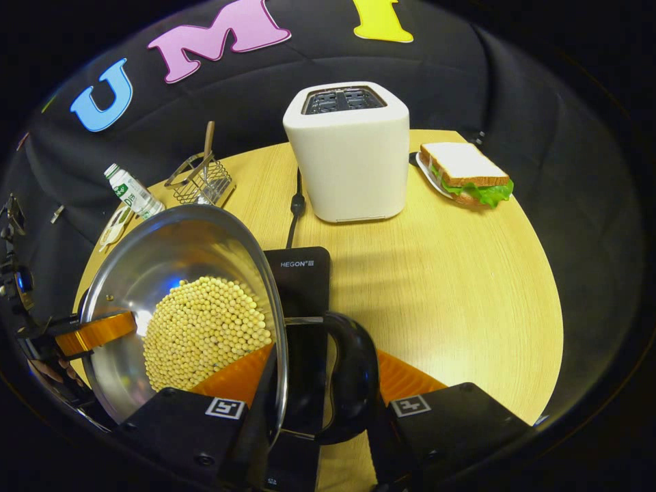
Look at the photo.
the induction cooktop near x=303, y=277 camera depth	20.4 centimetres
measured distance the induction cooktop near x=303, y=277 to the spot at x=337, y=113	17.7 centimetres
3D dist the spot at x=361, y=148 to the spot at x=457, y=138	36.1 centimetres
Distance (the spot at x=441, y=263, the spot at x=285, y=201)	25.9 centimetres
